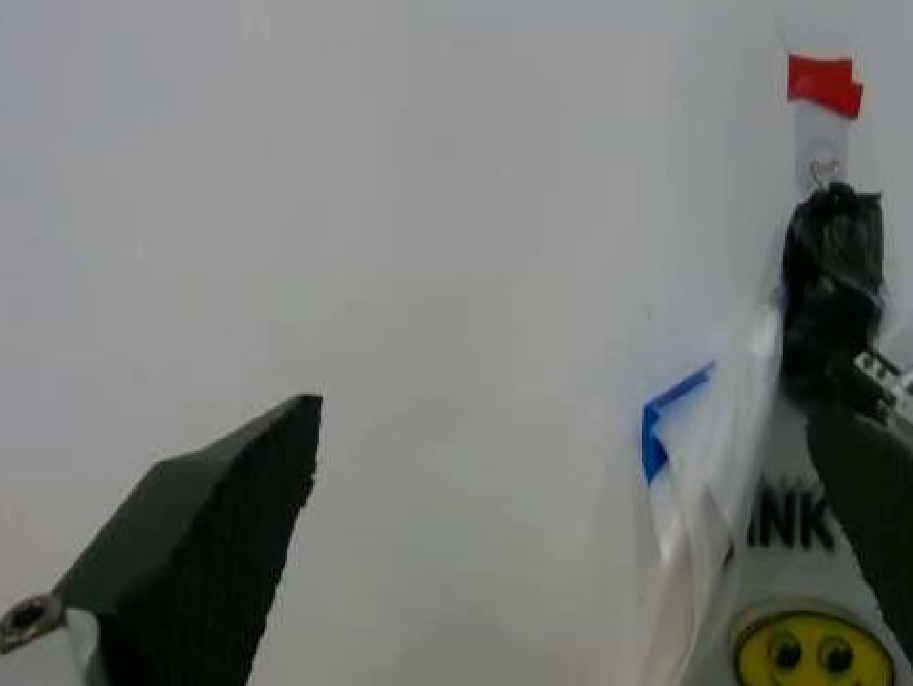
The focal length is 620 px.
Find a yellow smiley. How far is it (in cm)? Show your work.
Pixel: (816, 669)
Edges: (734, 663), (891, 663)
Span in pixels = 891 - 734 = 157 px
Real span ≈ 10.9 cm
Depth = focal length * real span / span in pixels = 620 * 10.9 / 157 = 43.0 cm
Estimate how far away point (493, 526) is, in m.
0.462
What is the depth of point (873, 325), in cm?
44.6
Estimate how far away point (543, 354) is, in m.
0.458
